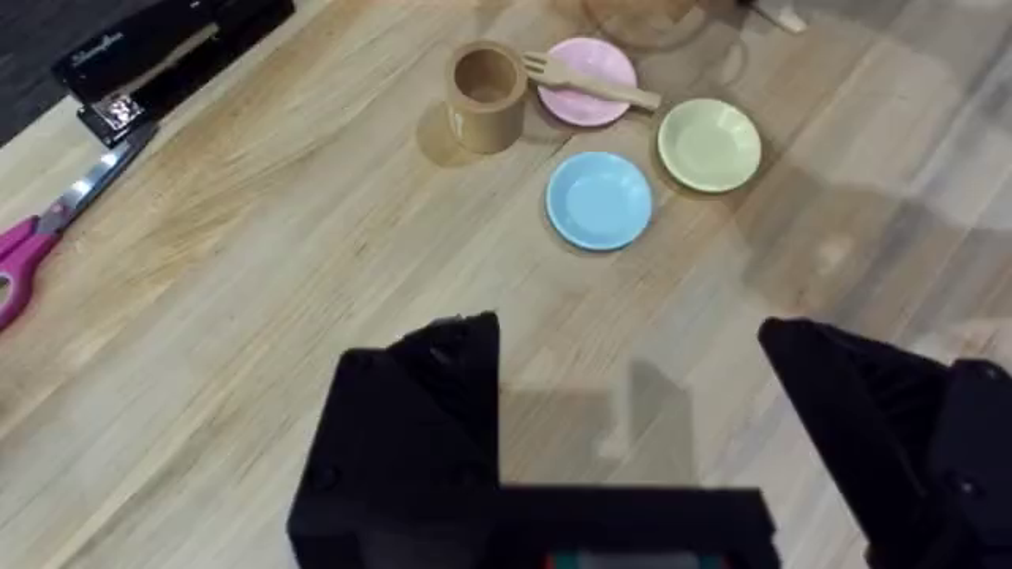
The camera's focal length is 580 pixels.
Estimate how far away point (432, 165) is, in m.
0.442
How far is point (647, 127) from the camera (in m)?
0.457
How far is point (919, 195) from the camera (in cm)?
44.9
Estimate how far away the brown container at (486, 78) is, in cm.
40.2
